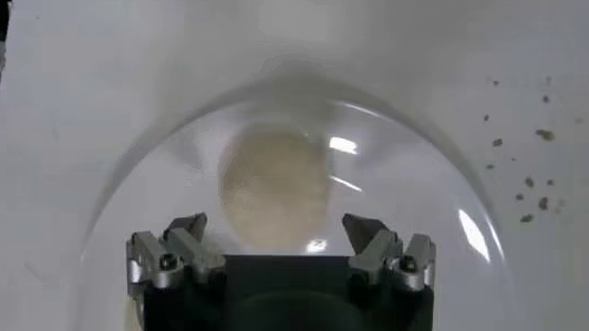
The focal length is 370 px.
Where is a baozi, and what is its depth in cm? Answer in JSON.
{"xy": [275, 187], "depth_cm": 28.2}
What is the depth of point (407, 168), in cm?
27.9
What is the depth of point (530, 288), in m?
0.295
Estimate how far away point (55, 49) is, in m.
0.298
